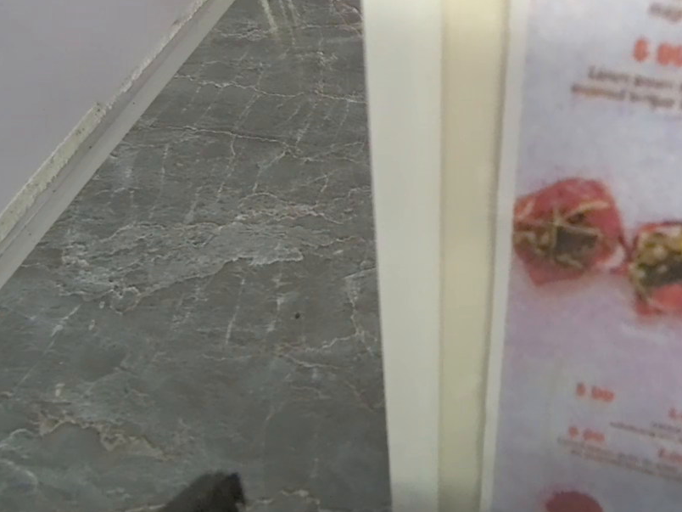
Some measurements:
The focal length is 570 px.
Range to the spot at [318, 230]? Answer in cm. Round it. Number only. 25
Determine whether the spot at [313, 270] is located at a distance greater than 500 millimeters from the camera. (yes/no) no
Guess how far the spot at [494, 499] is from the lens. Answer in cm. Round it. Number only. 12
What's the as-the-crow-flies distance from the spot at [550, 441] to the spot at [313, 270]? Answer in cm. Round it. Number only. 15
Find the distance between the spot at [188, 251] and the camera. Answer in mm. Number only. 261
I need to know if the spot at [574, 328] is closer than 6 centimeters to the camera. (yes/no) no
